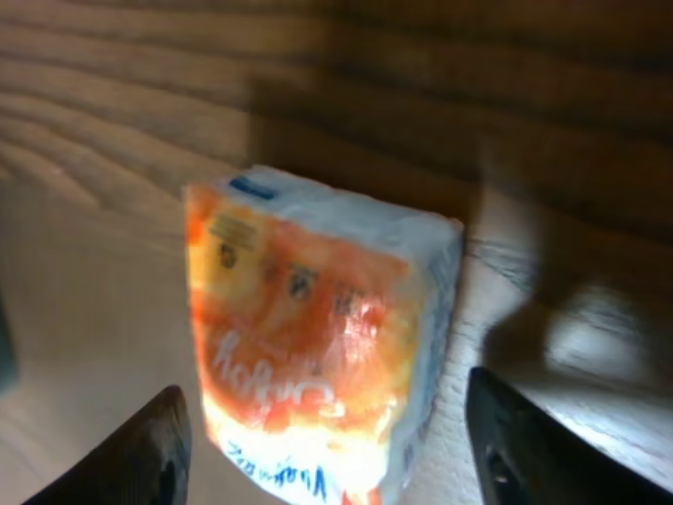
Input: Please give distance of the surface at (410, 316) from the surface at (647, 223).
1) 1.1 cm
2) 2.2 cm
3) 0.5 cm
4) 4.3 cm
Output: 4) 4.3 cm
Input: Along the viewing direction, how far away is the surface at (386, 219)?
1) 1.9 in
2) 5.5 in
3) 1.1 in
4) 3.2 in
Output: 4) 3.2 in
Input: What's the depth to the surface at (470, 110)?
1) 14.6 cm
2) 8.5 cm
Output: 2) 8.5 cm
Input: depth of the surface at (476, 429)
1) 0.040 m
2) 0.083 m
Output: 2) 0.083 m
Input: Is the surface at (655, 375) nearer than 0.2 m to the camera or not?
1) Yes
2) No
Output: 1) Yes
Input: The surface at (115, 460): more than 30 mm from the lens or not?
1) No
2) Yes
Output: 2) Yes
